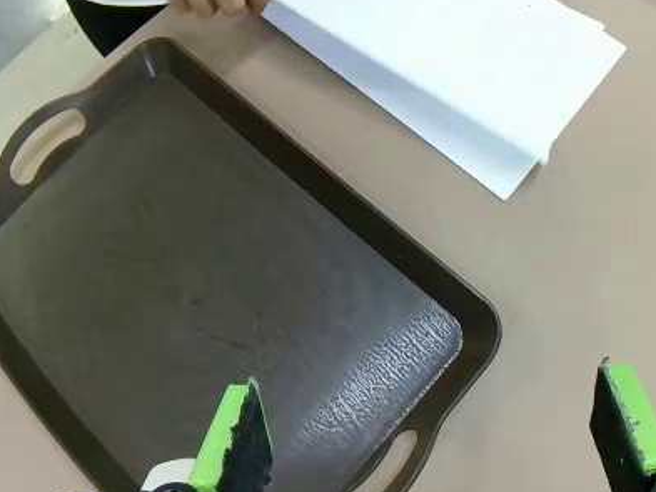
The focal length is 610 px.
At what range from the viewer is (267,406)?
42.3cm

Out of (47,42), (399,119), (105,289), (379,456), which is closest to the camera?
(379,456)

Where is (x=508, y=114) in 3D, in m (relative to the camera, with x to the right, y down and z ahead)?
(0.153, -0.112, 0.488)

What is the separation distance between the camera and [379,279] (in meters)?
0.45

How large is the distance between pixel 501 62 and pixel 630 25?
0.15m

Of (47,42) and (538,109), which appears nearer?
(538,109)

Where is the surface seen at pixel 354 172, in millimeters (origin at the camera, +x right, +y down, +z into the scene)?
(21, -58, 479)

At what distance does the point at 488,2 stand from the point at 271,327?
14.14 inches

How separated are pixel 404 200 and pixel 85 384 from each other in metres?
0.29

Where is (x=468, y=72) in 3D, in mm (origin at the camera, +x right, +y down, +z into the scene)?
(122, -152, 503)

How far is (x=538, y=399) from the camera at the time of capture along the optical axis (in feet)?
1.37

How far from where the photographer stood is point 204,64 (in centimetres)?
48.6

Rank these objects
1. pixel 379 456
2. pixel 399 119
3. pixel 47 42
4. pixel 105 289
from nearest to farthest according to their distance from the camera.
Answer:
pixel 379 456 < pixel 105 289 < pixel 399 119 < pixel 47 42

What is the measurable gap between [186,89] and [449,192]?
24.4cm

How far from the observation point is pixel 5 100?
62.19 inches

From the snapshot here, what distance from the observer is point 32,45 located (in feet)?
5.36

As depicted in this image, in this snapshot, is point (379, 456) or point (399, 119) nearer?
point (379, 456)

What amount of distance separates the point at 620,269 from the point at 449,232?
5.61 inches

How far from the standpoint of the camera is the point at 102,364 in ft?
1.44

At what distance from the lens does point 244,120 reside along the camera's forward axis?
0.48 metres

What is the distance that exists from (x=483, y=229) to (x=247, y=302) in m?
0.19

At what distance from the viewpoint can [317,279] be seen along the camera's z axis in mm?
450

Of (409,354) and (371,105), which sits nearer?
(409,354)
